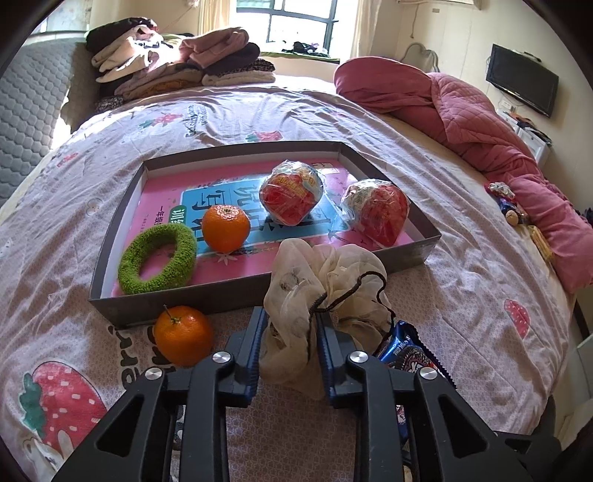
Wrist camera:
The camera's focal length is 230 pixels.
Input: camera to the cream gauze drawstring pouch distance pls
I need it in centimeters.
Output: 11.5cm, roughly.
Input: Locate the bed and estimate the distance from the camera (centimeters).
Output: x=463, y=297, 17.9cm
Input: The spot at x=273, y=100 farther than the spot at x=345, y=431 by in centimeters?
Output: 45.8cm behind.
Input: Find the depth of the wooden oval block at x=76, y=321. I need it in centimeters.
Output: This image doesn't seem to have a wooden oval block in it.
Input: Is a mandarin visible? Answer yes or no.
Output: yes
